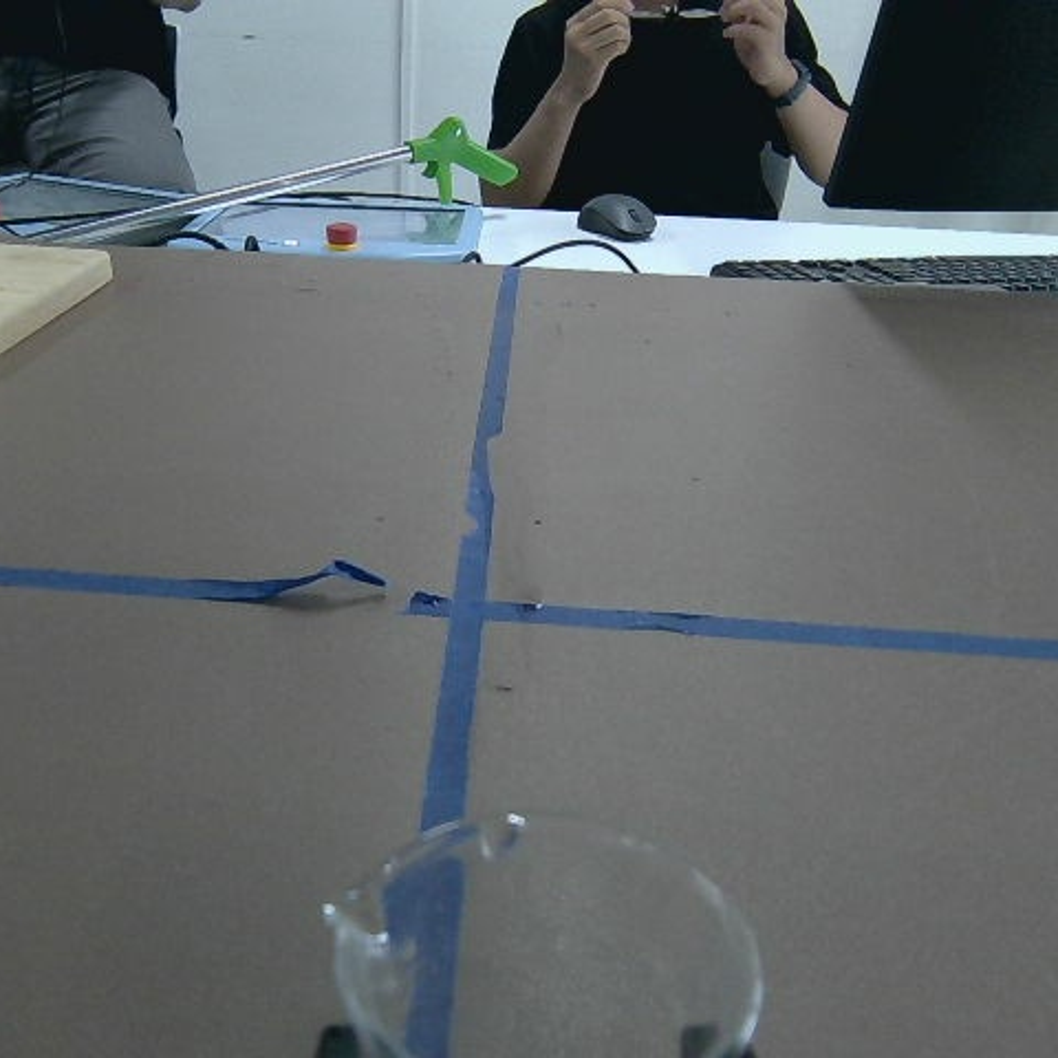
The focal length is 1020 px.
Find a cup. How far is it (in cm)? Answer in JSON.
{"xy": [516, 935], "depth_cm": 20.6}
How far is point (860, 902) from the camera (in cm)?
21.6
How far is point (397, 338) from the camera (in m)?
0.527
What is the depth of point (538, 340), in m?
0.534
